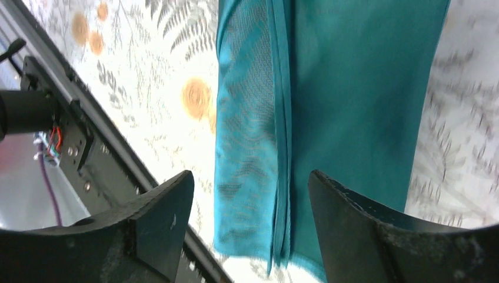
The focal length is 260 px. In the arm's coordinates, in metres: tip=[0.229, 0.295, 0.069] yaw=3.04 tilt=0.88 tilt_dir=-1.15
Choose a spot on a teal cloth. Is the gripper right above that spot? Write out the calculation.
Teal cloth: pixel (325, 60)
Going straight down, the gripper lands at: (287, 159)
Error right in the image ≈ 0.026 m
Error up in the image ≈ 0.071 m
Image right, in the arm's axes = (cos(yaw), sin(yaw)) = (cos(3.04), sin(3.04)) = (-0.995, 0.101)
Image up, in the arm's axes = (-sin(yaw), cos(yaw)) = (-0.101, -0.995)
Move = error right * image right + error up * image up = 0.026 * (-0.995, 0.101) + 0.071 * (-0.101, -0.995) = (-0.033, -0.068) m
New position = tip + move = (0.229, 0.295) + (-0.033, -0.068) = (0.196, 0.227) m
Length of the move = sqrt((-0.033)^2 + (-0.068)^2) = 0.076 m
Lined up (within 0.02 m)? 0.076 >= 0.02, so no
